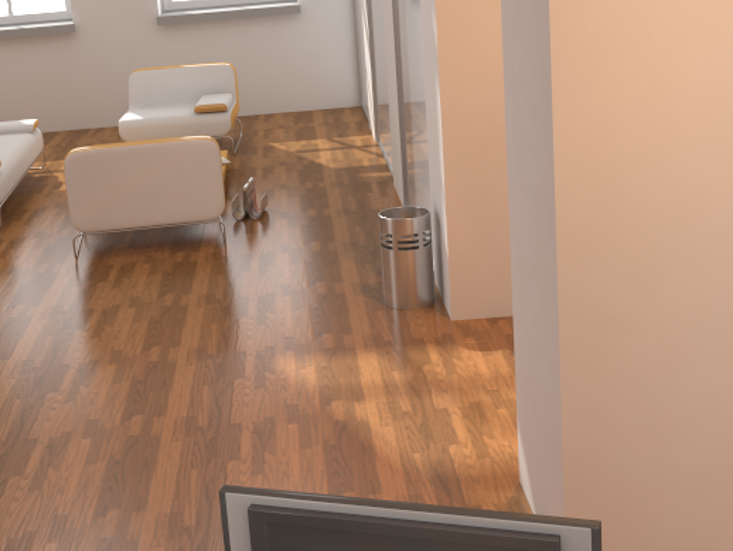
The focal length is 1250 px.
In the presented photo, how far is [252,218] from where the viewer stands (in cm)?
795

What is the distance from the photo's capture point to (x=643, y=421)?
11.6ft

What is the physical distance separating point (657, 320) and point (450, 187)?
237cm

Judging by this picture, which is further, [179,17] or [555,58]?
[179,17]

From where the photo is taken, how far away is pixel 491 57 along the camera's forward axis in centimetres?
557

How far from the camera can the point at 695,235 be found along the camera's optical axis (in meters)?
3.39

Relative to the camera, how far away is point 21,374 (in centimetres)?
554

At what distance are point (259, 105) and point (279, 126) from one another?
77 cm

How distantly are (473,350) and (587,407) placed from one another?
79.7 inches

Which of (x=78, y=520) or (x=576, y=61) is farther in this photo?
(x=78, y=520)

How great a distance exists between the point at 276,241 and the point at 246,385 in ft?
7.39

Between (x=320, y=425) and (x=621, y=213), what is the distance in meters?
1.87

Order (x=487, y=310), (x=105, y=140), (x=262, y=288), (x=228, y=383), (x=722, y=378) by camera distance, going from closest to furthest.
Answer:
(x=722, y=378)
(x=228, y=383)
(x=487, y=310)
(x=262, y=288)
(x=105, y=140)

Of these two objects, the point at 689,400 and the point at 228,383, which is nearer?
the point at 689,400

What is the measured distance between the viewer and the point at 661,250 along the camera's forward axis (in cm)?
339

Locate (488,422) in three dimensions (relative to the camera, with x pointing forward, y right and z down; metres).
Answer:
(4.80, 0.45, 0.55)

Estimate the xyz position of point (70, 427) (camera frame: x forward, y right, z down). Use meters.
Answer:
(4.95, -1.18, 0.60)

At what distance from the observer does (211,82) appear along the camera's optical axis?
34.1ft

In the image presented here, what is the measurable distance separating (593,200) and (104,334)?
327 cm

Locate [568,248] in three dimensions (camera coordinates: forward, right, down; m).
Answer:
(3.38, 0.53, -0.07)

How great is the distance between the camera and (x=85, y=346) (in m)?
5.85

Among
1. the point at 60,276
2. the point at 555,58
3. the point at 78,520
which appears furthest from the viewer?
the point at 60,276

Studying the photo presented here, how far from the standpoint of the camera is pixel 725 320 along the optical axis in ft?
11.4
